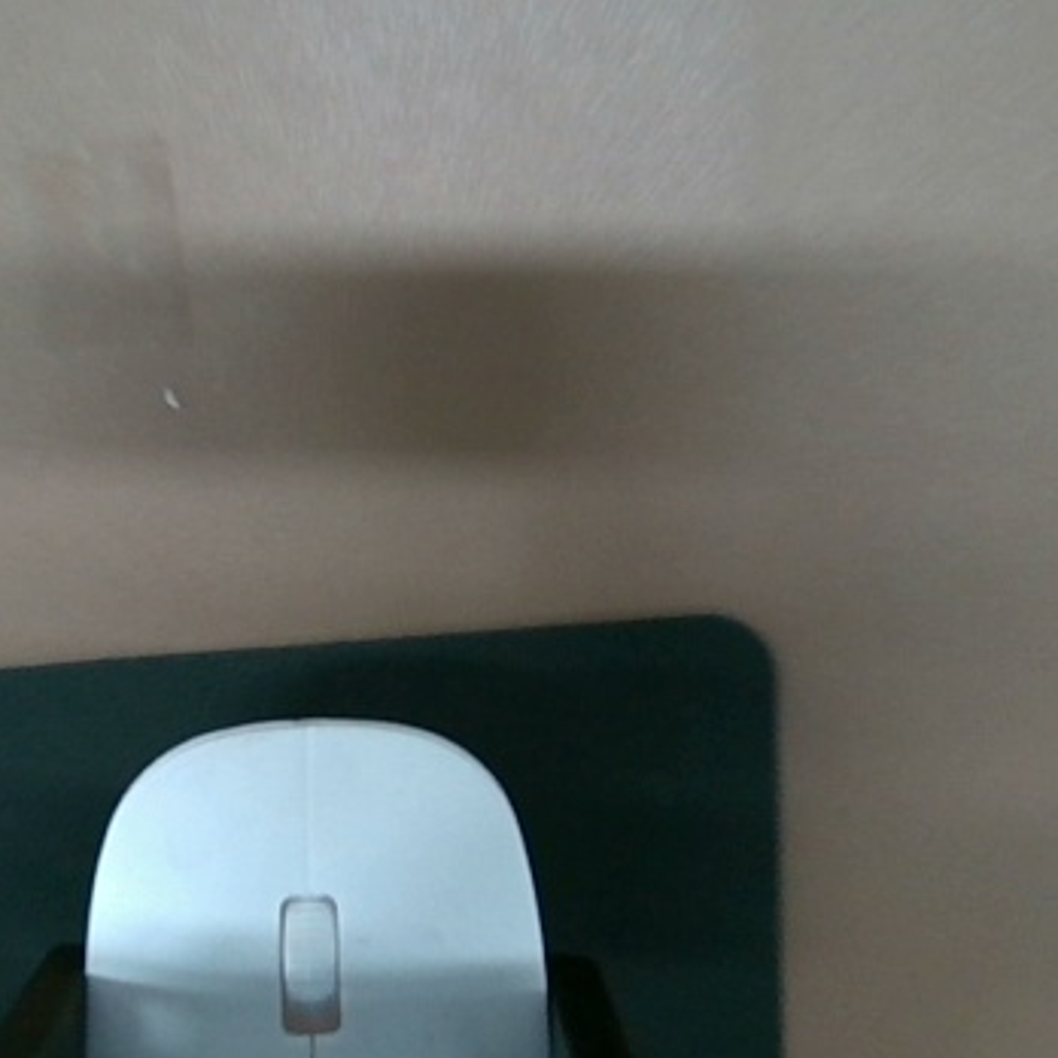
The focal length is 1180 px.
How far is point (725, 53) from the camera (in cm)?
16.4
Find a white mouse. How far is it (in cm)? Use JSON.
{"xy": [314, 928], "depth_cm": 14.3}
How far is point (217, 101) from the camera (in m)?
0.171
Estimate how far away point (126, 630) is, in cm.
19.8
